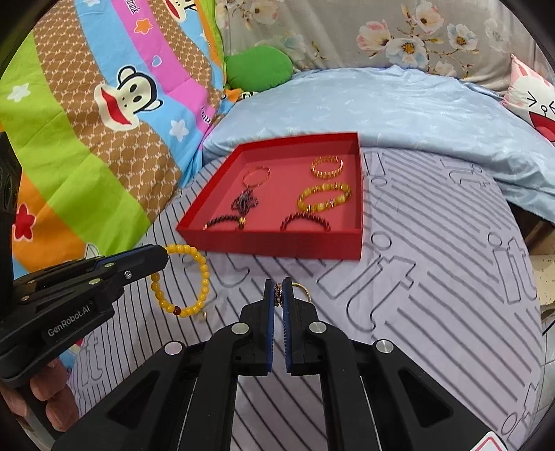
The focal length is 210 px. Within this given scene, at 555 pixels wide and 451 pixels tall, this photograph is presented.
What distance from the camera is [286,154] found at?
16.01 inches

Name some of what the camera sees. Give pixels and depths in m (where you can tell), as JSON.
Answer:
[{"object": "red tray", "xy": [278, 246], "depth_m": 0.239}, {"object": "colourful monkey blanket", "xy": [87, 121]}, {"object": "bracelet", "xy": [194, 274]}, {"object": "dark band", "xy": [278, 295]}]

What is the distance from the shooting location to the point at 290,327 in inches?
3.22

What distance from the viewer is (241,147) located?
418 millimetres

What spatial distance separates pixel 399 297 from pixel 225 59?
117.0cm

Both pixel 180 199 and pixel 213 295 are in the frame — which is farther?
pixel 180 199

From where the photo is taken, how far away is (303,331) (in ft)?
0.263

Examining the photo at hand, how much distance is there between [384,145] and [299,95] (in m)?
0.431

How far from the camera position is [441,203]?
0.241 meters

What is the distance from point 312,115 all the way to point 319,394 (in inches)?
21.35

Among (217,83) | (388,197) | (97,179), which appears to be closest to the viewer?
(388,197)

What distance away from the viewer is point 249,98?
792 mm

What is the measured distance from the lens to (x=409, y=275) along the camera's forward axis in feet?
0.640

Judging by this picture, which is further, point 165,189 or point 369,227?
point 165,189

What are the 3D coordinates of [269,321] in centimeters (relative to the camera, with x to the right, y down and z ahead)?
(-0.4, 3.8, 8.7)

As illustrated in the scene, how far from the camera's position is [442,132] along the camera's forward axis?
0.312 metres

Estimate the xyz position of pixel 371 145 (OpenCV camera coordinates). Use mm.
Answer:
(182, -173, 367)

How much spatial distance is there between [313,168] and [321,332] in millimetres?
323
